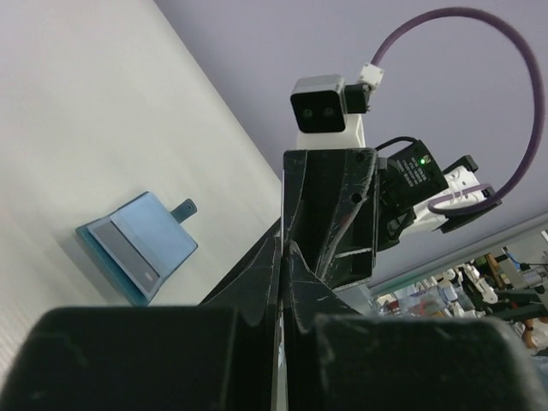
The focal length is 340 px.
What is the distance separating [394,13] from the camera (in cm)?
64.1

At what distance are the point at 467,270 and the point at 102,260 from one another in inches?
49.67

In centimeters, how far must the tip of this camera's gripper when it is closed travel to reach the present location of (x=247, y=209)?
48.1

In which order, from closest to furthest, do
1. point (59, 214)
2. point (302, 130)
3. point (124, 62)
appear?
point (302, 130) < point (59, 214) < point (124, 62)

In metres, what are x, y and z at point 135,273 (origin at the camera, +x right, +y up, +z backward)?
(-0.151, -0.071, -0.351)

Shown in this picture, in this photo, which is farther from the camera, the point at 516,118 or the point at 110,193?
the point at 516,118

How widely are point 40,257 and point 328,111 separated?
29.7 centimetres

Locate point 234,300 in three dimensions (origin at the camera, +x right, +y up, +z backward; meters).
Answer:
(-0.011, -0.023, -0.081)

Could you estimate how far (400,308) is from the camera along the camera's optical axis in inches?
32.94

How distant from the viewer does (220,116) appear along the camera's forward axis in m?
0.723

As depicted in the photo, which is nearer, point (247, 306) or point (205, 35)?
point (247, 306)

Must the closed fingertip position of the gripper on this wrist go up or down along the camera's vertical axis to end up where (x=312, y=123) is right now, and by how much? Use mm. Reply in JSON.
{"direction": "up", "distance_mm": 89}

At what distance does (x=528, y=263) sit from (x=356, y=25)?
0.740 metres

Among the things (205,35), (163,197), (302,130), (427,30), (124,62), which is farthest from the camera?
(205,35)

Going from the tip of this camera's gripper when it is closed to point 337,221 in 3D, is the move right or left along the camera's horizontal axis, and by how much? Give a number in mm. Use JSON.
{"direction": "right", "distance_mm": 39}

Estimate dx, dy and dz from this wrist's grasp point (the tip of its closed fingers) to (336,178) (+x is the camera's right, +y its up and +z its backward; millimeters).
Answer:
(43, 40, -104)

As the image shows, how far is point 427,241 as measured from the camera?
790 millimetres

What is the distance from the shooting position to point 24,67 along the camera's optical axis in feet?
1.321

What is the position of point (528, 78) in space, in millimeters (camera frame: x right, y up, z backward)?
(459, 234, -606)

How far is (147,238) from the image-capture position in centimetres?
40.9

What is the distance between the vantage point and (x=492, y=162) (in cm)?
67.5

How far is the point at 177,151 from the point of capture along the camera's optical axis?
1.808 feet

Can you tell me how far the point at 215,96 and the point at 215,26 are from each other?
0.549 feet

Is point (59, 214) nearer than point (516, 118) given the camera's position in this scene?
Yes

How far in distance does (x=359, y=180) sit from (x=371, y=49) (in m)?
0.542

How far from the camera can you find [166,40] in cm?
70.6

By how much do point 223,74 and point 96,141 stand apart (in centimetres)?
44.9
